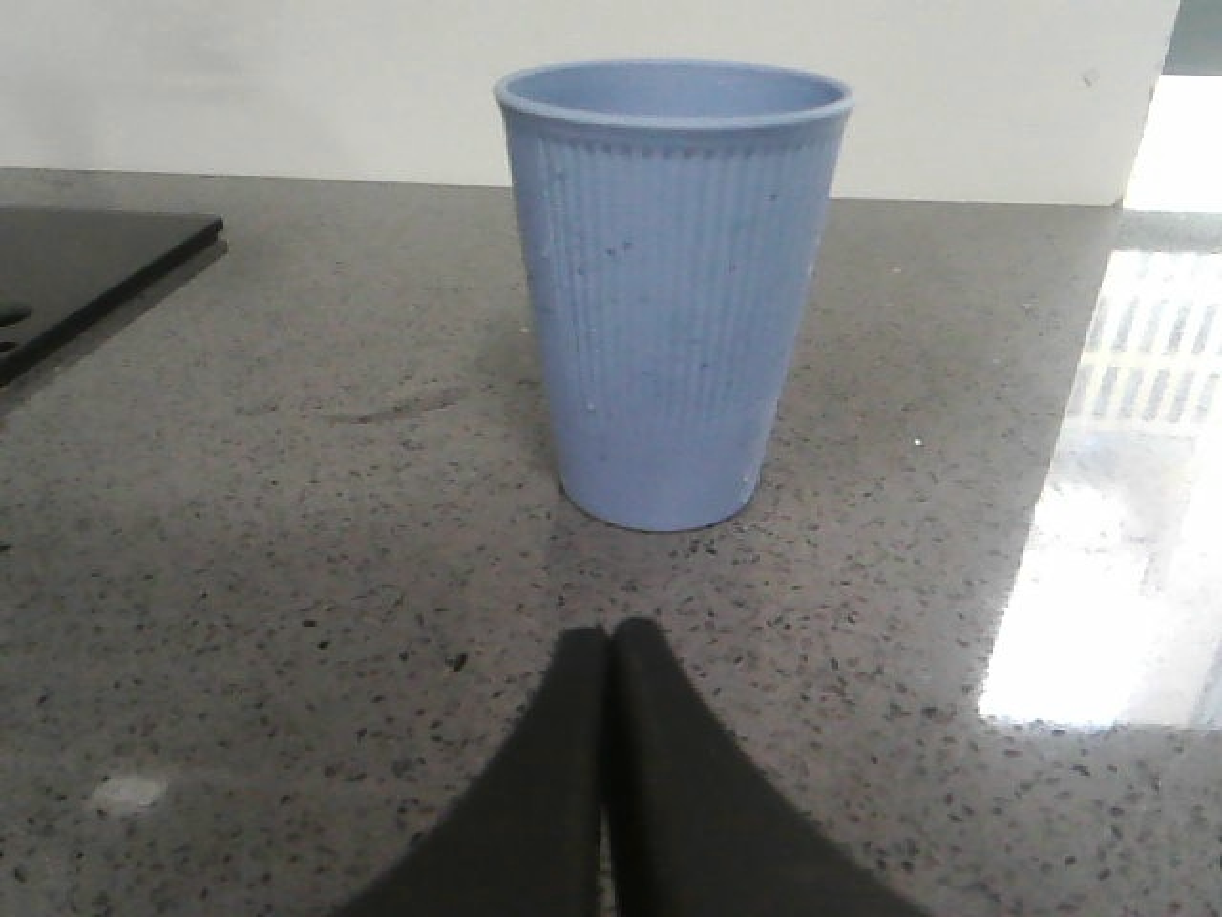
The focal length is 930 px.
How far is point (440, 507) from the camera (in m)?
0.259
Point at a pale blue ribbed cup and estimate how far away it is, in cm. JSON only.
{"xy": [669, 287], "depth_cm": 20.5}
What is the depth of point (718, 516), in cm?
25.1
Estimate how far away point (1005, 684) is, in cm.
20.4
